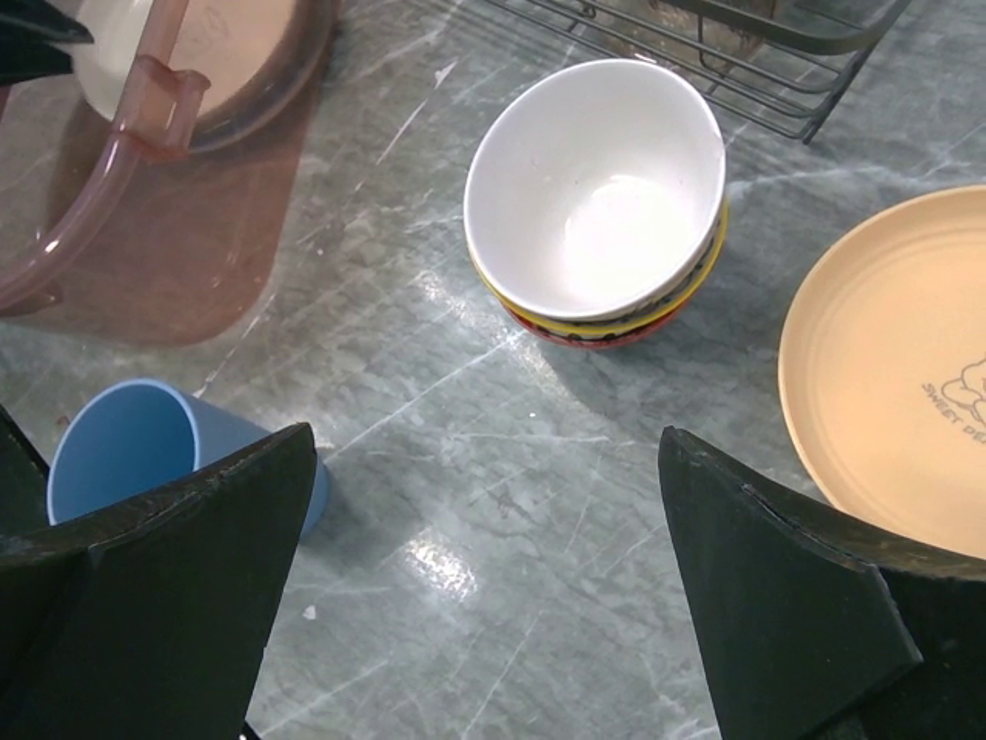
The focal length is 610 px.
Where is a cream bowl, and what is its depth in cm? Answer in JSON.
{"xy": [596, 178], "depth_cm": 30.7}
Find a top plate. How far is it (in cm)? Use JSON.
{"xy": [885, 330], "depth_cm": 31.3}
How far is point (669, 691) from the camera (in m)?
0.304
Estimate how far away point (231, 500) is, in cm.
10.6
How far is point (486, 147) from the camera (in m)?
0.285
